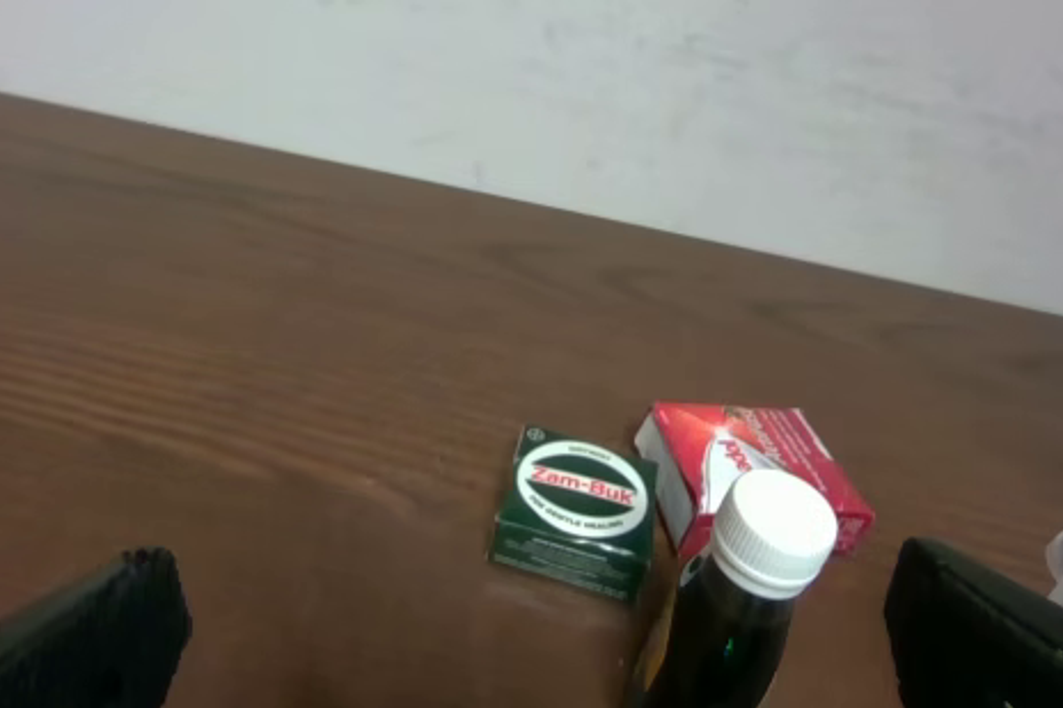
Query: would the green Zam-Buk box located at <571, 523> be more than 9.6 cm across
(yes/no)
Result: No
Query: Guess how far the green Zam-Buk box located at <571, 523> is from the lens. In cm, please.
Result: 29.2 cm
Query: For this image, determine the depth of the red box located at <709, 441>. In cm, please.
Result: 33.5 cm
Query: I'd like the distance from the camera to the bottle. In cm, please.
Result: 20.2 cm
